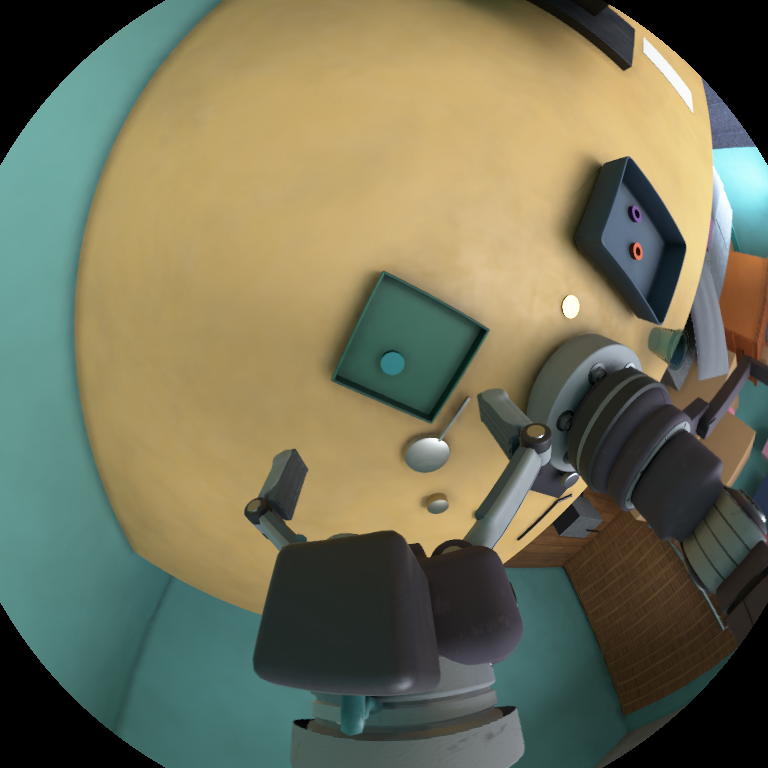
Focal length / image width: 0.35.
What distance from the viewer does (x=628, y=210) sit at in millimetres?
174

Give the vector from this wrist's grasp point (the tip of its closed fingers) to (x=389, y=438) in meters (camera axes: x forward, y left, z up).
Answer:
(0.170, -0.005, -0.037)

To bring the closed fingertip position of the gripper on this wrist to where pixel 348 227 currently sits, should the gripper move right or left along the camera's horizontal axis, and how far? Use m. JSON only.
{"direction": "left", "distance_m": 0.033}

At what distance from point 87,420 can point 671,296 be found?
0.977m

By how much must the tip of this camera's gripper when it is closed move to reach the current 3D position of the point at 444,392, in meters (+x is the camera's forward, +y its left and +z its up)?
(0.135, -0.059, 0.016)

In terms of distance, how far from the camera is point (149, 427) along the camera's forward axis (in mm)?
291

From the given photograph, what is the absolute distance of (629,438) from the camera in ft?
0.507

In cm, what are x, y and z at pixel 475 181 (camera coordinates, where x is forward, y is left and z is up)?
(19.0, -8.6, 19.1)

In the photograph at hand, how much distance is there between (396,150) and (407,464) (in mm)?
332

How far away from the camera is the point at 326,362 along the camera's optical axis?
0.852 feet

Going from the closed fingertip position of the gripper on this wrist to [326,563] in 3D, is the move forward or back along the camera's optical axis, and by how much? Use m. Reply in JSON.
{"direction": "back", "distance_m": 0.095}

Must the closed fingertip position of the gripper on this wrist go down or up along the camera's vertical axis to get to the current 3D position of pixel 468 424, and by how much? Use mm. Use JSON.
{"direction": "down", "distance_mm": 22}

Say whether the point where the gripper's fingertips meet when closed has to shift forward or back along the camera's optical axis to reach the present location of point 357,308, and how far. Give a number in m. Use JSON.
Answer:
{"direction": "forward", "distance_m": 0.112}

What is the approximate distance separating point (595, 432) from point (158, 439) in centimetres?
54.8

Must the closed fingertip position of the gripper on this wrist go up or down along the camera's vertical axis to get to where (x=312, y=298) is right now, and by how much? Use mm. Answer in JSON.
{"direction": "up", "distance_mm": 105}

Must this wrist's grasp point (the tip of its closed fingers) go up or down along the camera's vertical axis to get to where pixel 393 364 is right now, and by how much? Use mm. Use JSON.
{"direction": "up", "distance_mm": 43}

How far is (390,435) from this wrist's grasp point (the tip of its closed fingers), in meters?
0.172

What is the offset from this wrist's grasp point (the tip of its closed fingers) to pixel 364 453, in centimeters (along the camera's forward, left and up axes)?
(17.8, 2.4, -5.7)

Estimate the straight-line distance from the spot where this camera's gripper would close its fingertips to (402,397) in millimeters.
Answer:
141

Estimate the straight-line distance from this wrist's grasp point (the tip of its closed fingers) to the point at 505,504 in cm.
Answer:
7.2
